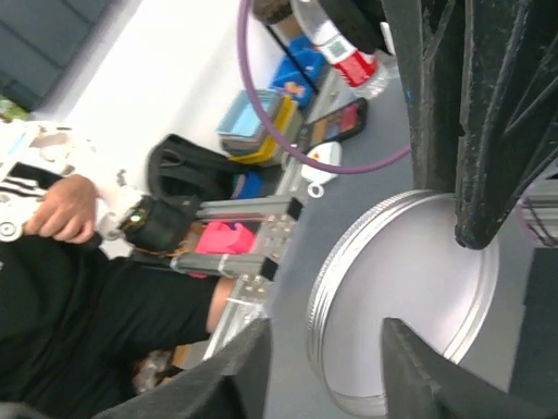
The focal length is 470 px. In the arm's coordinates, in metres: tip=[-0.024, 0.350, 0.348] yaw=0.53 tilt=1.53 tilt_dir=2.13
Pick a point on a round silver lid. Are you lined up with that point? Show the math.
Round silver lid: at (400, 272)
Spot straight below the gripper: (326, 326)
Offset right in the picture ≈ 0.023 m
Offset up in the picture ≈ 0.017 m
Picture right, in the arm's axes = (cos(yaw), sin(yaw)) = (cos(0.53), sin(0.53)) = (0.863, 0.506)
Picture up, in the arm's axes = (-sin(yaw), cos(yaw)) = (-0.506, 0.863)
Move = offset right × picture right + offset up × picture up = 0.023 × (0.863, 0.506) + 0.017 × (-0.506, 0.863) = (0.011, 0.026) m
New position = tip + move = (-0.024, 0.350) + (0.011, 0.026) = (-0.013, 0.376) m
Distance to move = √(0.011² + 0.026²) = 0.028 m
Lined up (within 0.02 m)? 0.028 ≥ 0.02, so no
